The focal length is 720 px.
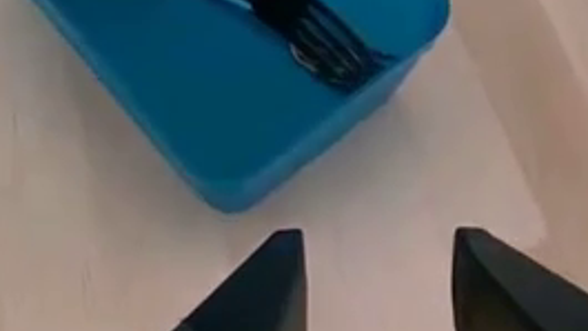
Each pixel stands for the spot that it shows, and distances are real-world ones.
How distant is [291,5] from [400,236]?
0.114m

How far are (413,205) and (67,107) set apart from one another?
6.38 inches

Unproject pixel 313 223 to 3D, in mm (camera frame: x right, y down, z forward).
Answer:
(9, 25, 315)

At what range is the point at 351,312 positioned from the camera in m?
0.303

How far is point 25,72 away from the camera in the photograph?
33.2 centimetres

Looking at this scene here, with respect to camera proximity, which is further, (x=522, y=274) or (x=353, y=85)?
(x=353, y=85)

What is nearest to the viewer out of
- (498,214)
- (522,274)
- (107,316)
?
(522,274)

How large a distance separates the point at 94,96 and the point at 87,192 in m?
0.046

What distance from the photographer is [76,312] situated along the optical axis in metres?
0.296

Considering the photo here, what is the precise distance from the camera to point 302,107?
0.333m

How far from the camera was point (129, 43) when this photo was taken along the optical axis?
338 mm

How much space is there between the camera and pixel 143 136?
1.064 ft

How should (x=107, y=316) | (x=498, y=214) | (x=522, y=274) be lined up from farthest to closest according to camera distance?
(x=498, y=214) > (x=107, y=316) > (x=522, y=274)

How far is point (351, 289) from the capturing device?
30.6cm

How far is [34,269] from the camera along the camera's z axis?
0.301 meters

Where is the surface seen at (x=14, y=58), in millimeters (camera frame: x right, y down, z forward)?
(-129, -49, 334)

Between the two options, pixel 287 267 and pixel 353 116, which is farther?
pixel 353 116

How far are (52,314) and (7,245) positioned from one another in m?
0.036

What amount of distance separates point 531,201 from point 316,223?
99 mm

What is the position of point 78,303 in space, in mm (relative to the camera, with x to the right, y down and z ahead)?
(-88, 56, 297)

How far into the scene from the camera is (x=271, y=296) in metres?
0.082

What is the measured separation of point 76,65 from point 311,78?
0.109 metres

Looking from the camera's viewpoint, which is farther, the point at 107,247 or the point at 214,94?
the point at 214,94
